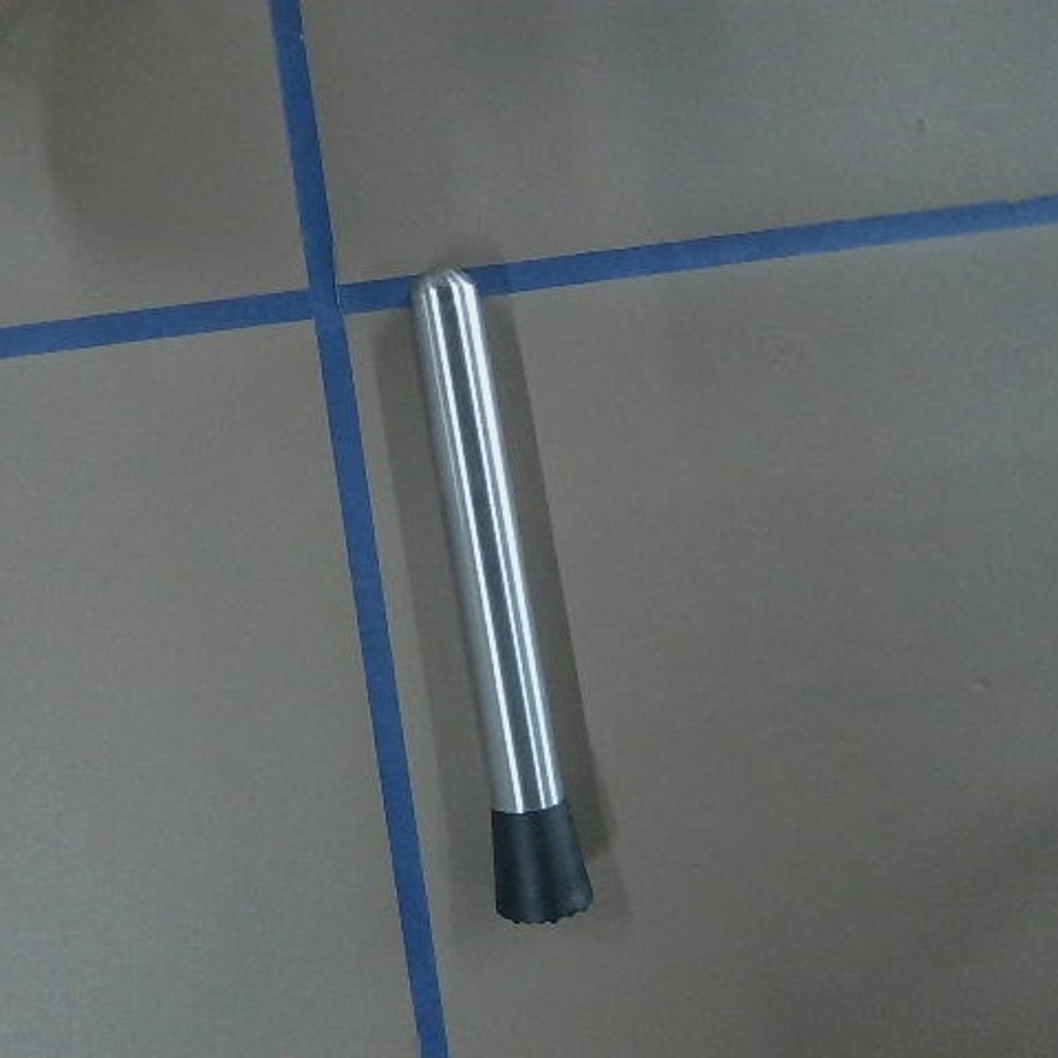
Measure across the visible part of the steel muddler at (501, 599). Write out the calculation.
Actual span ~ 21.1 cm
Endpoints: (455, 272), (547, 922)
Span in the image = sqrt((547 - 455)**2 + (922 - 272)**2) = 656 px
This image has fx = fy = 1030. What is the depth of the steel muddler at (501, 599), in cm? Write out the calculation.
Distance from the camera = focal length * actual span / span in the image = 1030 * 21.1 / 656 = 33.1 cm
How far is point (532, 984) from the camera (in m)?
0.354
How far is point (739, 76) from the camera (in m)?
0.342
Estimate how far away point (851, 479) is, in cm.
35.2
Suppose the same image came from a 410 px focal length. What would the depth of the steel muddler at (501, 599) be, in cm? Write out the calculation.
Distance from the camera = focal length * actual span / span in the image = 410 * 21.1 / 656 = 13.2 cm
